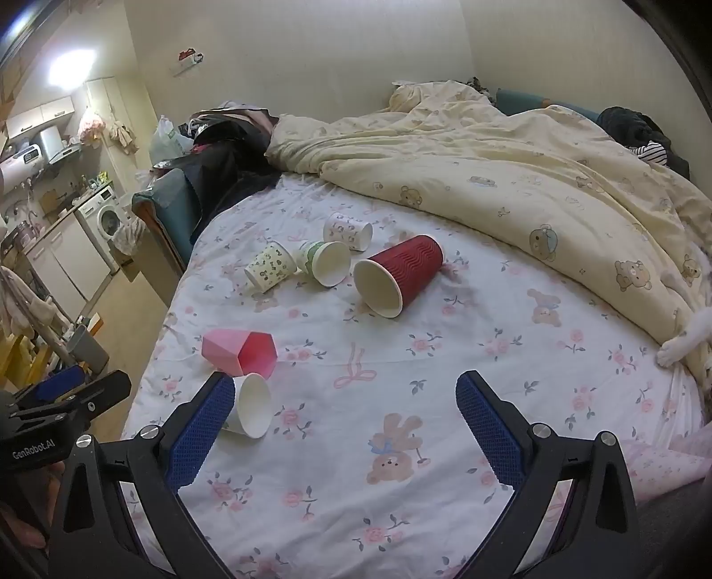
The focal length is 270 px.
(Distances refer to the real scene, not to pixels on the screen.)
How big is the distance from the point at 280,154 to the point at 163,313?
1.109m

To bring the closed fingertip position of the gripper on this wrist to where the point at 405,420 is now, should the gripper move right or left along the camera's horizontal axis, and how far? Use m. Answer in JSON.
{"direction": "right", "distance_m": 0.061}

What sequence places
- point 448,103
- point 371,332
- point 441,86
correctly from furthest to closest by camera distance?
point 441,86
point 448,103
point 371,332

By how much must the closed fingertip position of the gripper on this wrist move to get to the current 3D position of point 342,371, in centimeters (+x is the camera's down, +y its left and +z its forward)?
(5.4, 0.4, 19.4)

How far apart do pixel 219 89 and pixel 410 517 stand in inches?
75.72

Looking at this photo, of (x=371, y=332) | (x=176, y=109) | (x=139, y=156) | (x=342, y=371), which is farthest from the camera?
(x=139, y=156)

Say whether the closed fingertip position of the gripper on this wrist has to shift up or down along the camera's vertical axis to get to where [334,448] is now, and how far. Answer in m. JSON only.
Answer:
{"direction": "down", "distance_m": 0.120}

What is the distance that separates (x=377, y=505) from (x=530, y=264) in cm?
39.0

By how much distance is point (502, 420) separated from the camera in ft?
0.239

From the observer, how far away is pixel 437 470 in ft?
0.682

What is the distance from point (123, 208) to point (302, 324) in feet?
3.149

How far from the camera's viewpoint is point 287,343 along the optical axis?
1.224 ft

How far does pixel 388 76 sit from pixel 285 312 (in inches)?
62.31

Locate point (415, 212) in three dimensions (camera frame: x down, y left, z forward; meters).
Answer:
(-0.174, -0.147, 0.542)

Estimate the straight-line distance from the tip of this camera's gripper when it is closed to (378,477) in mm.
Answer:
164

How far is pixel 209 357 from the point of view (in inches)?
13.07

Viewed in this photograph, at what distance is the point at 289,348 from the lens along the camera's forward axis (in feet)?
1.203

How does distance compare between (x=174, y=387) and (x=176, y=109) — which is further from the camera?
(x=176, y=109)

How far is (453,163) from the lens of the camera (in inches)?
21.06

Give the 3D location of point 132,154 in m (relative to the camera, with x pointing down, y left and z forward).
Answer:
(-1.621, 2.442, 2.114)

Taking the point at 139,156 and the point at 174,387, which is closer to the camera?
the point at 174,387

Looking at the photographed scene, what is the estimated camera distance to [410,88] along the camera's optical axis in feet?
3.401

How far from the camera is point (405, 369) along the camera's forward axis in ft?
1.009

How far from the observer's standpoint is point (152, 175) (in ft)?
2.583

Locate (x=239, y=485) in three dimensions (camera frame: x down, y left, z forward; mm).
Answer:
(204, 114, 227)

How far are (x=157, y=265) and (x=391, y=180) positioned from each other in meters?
0.859

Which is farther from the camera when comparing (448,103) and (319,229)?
(448,103)
